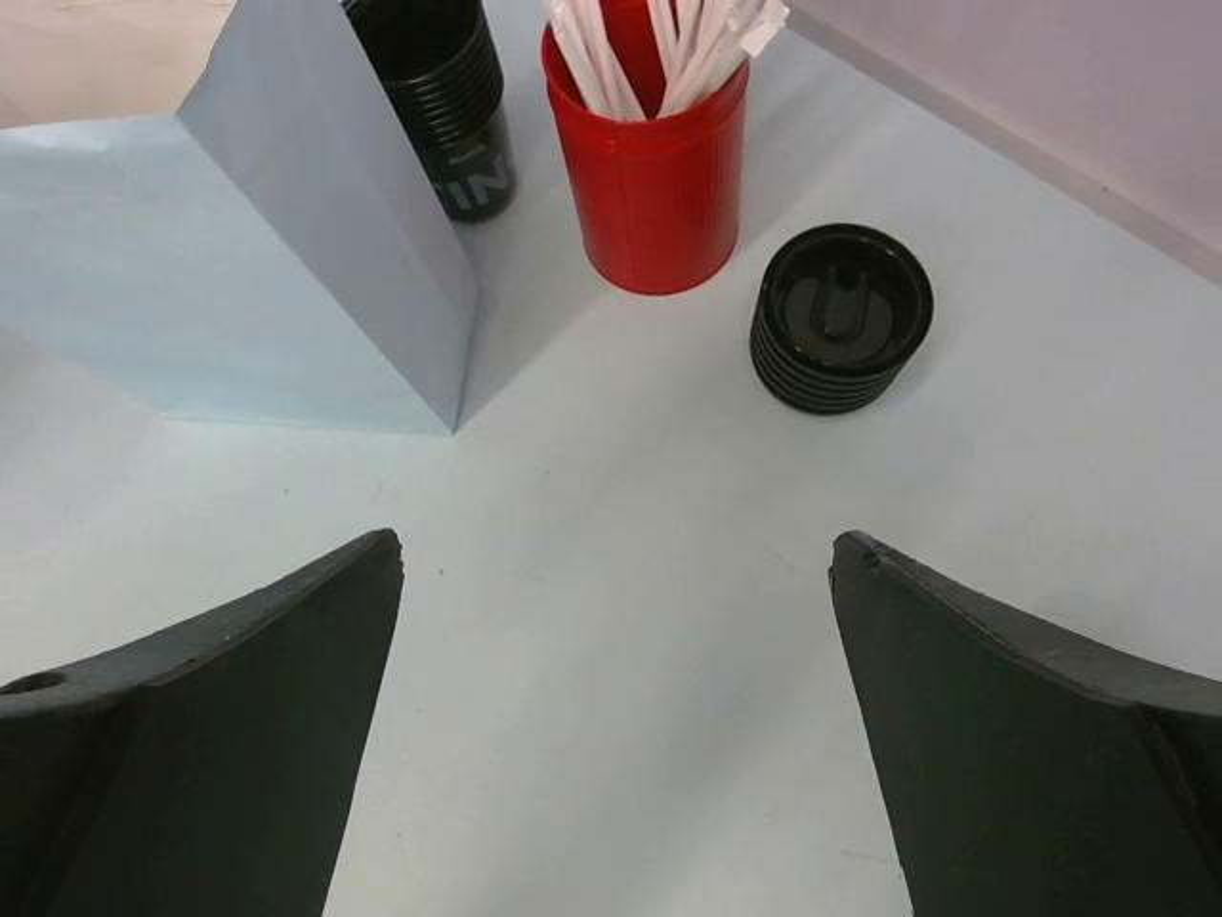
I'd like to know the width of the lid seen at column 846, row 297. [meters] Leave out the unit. 0.087
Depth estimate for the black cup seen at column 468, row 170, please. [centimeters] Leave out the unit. 46.6
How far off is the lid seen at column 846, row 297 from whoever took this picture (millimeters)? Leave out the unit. 410
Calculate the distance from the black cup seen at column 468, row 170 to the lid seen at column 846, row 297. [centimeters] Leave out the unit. 24.4
